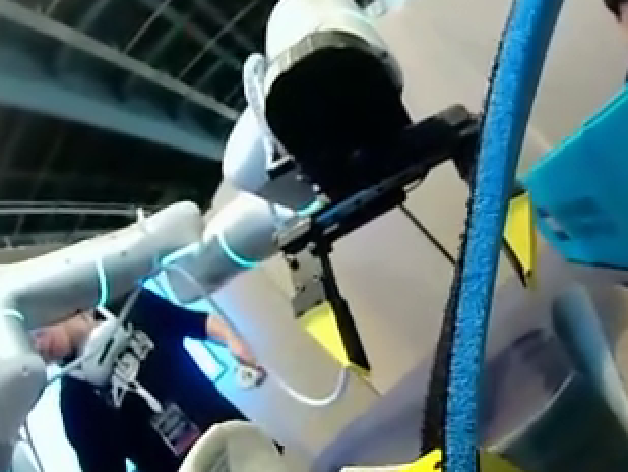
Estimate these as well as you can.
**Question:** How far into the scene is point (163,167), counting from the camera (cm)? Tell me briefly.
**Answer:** The depth of point (163,167) is 624.6 centimeters.

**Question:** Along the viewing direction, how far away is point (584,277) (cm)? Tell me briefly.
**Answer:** From the viewpoint of this photo, point (584,277) is 43.1 centimeters away.

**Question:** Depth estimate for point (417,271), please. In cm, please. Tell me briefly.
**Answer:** The depth of point (417,271) is 162.4 centimeters.

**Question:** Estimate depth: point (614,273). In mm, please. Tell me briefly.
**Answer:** Along the camera's viewing axis, point (614,273) is 360 millimeters out.

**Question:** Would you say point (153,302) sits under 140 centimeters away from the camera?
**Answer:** yes

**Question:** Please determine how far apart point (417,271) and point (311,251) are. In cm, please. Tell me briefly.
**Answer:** From point (417,271) to point (311,251) it is 145.5 centimeters.

